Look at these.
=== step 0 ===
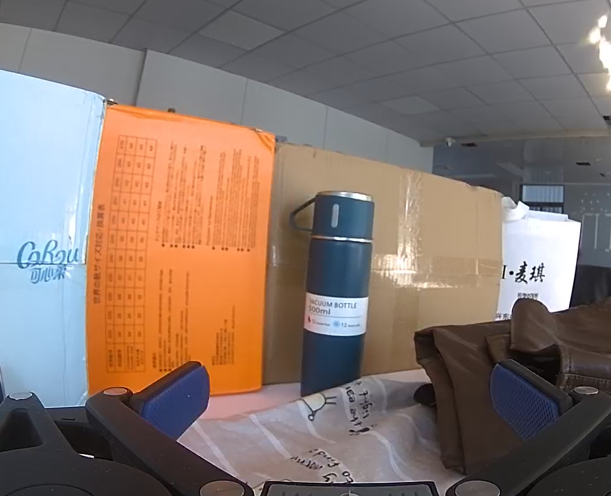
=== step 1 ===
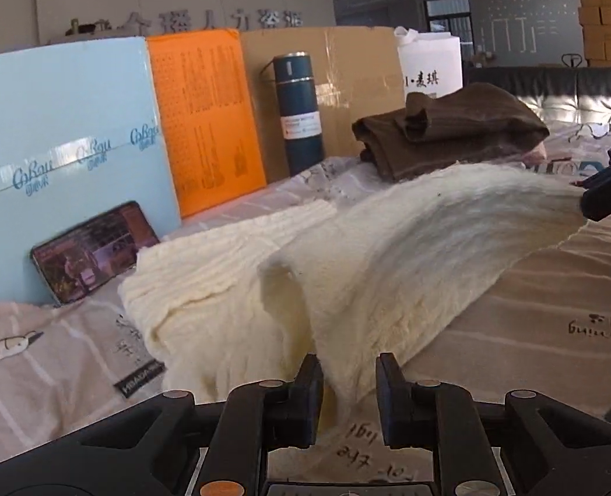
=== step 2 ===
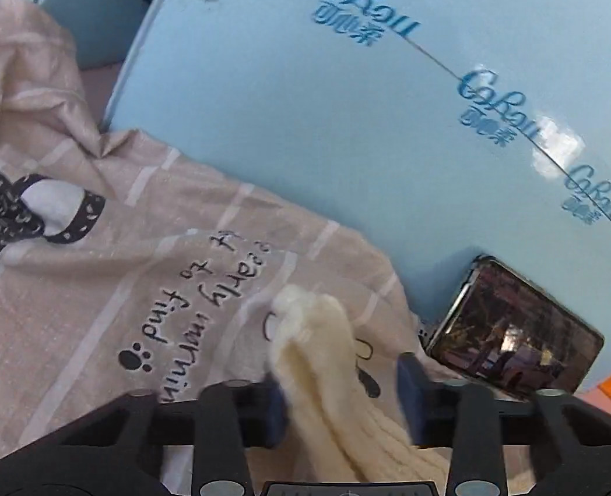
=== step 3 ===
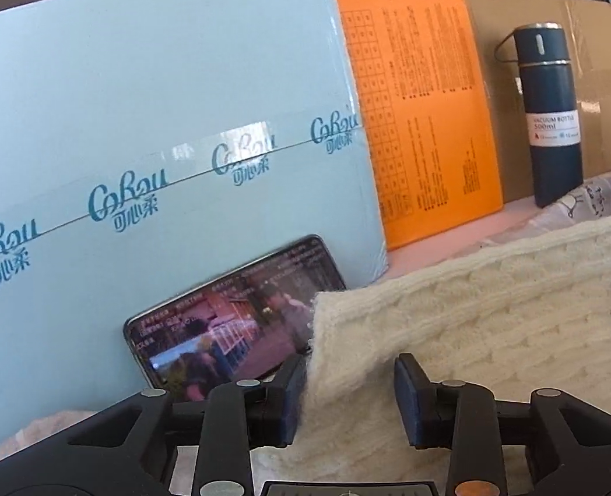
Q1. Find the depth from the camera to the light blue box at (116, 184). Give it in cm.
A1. 24.5 cm

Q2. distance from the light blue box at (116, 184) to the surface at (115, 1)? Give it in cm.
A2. 11.9 cm

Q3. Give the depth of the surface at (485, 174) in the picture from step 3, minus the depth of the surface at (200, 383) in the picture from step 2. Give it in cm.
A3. 33.3 cm

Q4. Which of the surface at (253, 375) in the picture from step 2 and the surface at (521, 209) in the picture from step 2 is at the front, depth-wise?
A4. The surface at (253, 375) in the picture from step 2

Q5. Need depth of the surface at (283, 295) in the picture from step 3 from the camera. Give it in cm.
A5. 30.5 cm

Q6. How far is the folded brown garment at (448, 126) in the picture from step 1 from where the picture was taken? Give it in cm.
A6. 53.6 cm

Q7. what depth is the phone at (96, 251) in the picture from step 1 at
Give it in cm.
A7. 45.1 cm

